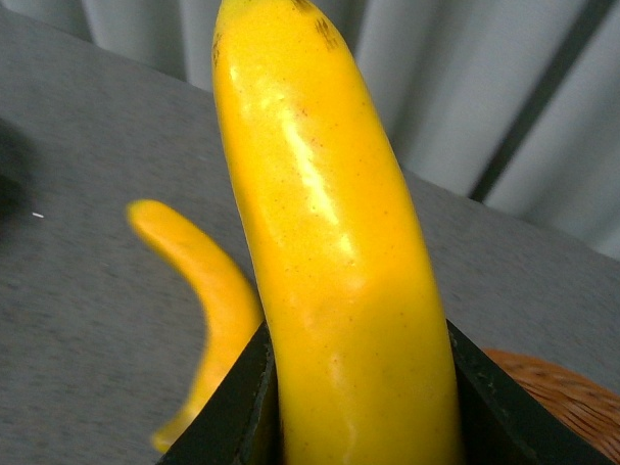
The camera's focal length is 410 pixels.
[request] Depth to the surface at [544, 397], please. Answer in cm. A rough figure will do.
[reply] Roughly 24 cm
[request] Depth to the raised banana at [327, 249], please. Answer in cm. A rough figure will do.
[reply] Roughly 7 cm
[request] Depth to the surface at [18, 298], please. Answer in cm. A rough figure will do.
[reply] Roughly 29 cm
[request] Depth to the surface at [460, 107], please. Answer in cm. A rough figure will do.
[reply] Roughly 39 cm
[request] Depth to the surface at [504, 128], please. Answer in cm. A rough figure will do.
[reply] Roughly 37 cm
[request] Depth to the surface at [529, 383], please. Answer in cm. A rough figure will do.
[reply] Roughly 24 cm
